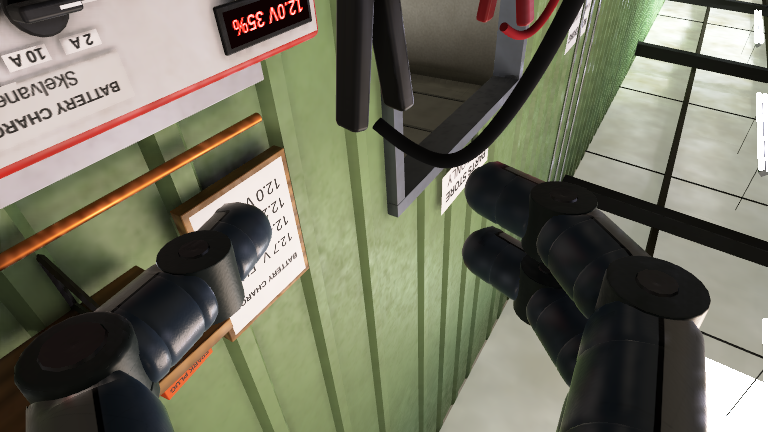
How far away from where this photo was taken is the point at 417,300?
2.406 meters

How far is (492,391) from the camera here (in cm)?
402.2

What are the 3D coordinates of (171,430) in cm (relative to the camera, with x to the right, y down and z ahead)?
(-3.2, 3.3, 6.9)

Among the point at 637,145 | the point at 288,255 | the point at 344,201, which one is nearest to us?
the point at 288,255

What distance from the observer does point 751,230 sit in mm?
5817

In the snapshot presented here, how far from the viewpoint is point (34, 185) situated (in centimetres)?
60.9

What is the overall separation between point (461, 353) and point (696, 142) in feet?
20.882

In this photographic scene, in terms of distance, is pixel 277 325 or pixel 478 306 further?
pixel 478 306

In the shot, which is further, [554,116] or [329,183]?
[554,116]

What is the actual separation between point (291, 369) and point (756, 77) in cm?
1115.0

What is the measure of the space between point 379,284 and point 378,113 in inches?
29.87

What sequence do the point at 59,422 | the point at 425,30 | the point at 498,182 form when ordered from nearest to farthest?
1. the point at 59,422
2. the point at 498,182
3. the point at 425,30

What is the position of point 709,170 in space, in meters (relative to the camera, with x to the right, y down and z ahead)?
(4.933, -0.690, 6.838)

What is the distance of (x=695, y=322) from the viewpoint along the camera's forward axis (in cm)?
6.6

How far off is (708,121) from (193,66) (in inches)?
381.64

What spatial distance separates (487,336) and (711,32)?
1198.2cm

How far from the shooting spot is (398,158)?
1.625 m

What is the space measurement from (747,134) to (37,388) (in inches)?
390.52

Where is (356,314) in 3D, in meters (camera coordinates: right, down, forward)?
(-0.111, 0.397, 1.818)

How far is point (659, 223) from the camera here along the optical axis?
5.433 m

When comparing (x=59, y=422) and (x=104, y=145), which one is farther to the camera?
(x=104, y=145)

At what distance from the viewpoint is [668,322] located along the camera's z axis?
65 mm

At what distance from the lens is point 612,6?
17.136 ft
